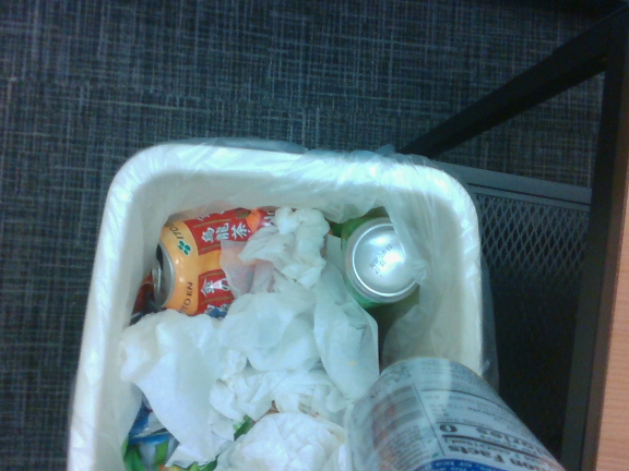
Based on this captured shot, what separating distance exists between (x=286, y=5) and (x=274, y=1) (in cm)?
1.1

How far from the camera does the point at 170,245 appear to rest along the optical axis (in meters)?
0.416

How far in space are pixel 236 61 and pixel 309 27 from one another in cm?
7.2

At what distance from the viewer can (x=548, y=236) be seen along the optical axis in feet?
2.121

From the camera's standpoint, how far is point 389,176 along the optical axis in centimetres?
37.6

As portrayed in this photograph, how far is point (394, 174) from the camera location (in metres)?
0.376

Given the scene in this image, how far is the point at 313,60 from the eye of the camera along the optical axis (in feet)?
1.921

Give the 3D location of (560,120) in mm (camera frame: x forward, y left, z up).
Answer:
(658, -241, 113)

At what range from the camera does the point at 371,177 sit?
0.375 metres

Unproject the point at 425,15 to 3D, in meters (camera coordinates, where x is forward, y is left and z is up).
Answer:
(0.605, -0.100, 0.199)

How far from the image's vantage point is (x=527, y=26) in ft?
2.061

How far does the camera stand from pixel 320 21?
1.922ft

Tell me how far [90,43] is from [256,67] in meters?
0.137

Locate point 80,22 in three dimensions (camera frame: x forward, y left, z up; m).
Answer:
(0.545, 0.192, 0.175)

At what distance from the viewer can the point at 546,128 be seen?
654 mm

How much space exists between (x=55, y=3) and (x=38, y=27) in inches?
0.94

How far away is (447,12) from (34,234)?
0.407 meters
